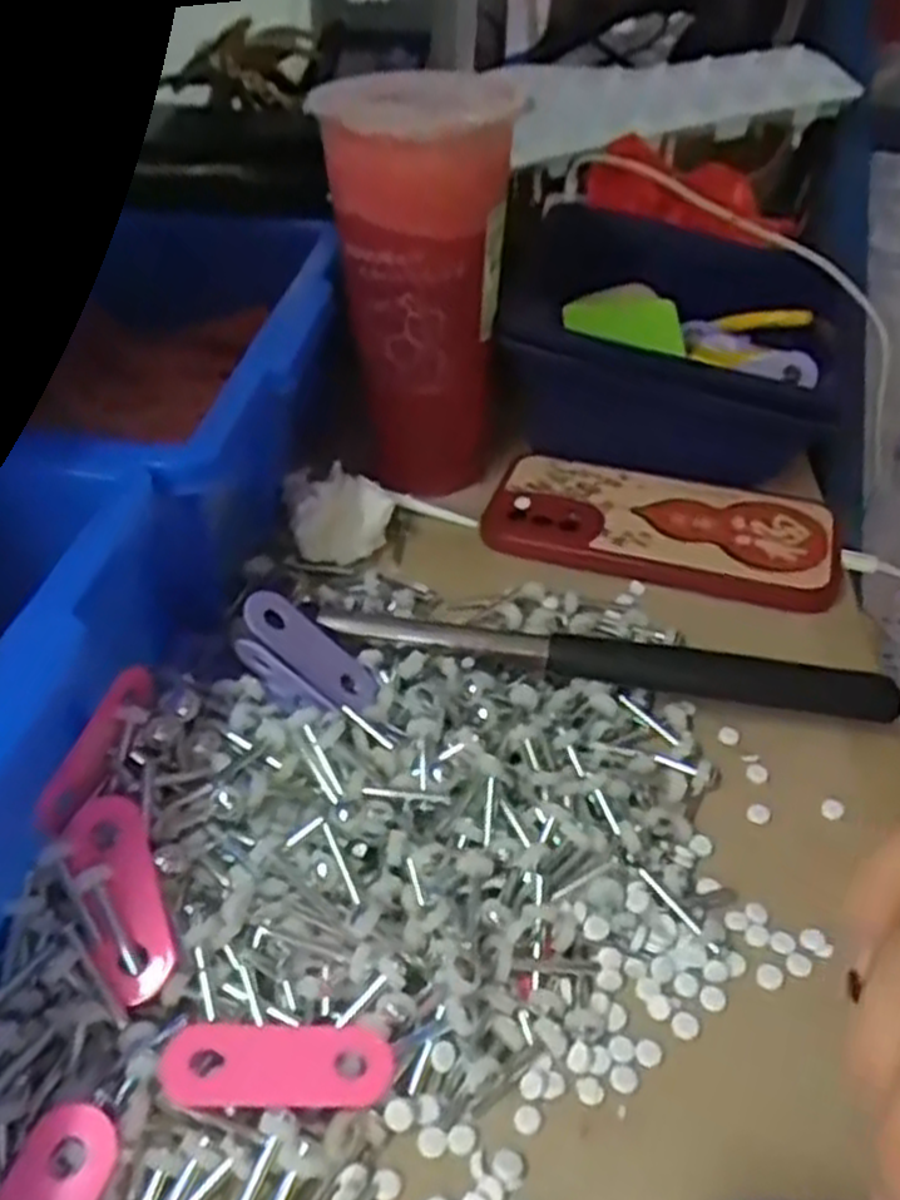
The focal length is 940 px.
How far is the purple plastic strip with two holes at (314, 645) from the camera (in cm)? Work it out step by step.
Edges: (245, 599), (367, 707)
Real span ~ 5.8 cm
Span in pixels = sqrt((367 - 245)**2 + (707 - 599)**2) = 163 px
Depth = focal length * real span / span in pixels = 940 * 5.8 / 163 = 33.4 cm
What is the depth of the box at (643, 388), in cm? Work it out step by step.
Edges: (497, 314), (848, 393)
Real span ~ 18.3 cm
Span in pixels = sqrt((848 - 497)**2 + (393 - 314)**2) = 360 px
Depth = focal length * real span / span in pixels = 940 * 18.3 / 360 = 47.8 cm
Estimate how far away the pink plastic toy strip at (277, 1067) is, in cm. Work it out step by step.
Edges: (158, 1065), (395, 1065)
Real span ~ 6.3 cm
Span in pixels = 395 - 158 = 237 px
Depth = focal length * real span / span in pixels = 940 * 6.3 / 237 = 25.0 cm
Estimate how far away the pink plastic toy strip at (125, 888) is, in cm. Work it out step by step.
Edges: (93, 798), (142, 1005)
Real span ~ 6.2 cm
Span in pixels = sqrt((142 - 93)**2 + (1005 - 798)**2) = 213 px
Depth = focal length * real span / span in pixels = 940 * 6.2 / 213 = 27.4 cm
